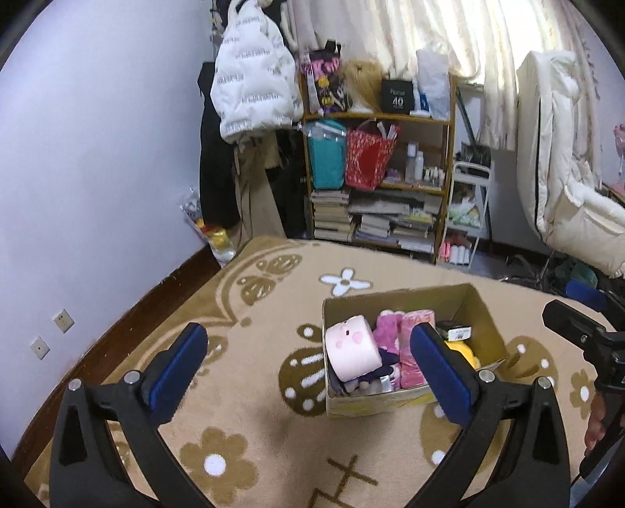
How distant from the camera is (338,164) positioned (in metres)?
1.02

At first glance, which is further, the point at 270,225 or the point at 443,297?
the point at 270,225

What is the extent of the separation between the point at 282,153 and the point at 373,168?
49.7 centimetres

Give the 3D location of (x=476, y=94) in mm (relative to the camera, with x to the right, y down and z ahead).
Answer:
(861, -824, 800)

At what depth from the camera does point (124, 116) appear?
28.15 inches

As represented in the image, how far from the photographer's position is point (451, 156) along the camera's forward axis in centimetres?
84.7

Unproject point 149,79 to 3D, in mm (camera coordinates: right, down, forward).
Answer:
(-781, -857, 737)

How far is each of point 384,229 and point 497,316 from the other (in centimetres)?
84.4

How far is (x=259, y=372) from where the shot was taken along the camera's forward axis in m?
0.35

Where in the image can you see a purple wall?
(97, 176)

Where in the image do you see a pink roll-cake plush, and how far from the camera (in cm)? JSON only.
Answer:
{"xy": [351, 347], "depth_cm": 24.1}

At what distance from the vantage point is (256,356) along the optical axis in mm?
373

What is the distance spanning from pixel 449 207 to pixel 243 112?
37.68 inches

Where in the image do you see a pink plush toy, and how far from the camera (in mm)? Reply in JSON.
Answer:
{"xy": [386, 332], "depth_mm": 301}

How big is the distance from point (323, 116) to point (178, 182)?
80.0 cm

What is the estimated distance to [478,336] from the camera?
289mm

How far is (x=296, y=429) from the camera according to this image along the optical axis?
10.70 inches

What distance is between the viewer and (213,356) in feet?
1.24

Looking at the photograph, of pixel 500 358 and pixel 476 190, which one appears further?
pixel 476 190

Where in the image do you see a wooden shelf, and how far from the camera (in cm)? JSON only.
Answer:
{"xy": [379, 183], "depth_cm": 102.7}

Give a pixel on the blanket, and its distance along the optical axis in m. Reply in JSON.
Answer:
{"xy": [250, 421], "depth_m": 0.281}

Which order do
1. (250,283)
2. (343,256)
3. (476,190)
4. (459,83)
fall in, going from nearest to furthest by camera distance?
(250,283)
(343,256)
(459,83)
(476,190)

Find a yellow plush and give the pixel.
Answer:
(464, 349)
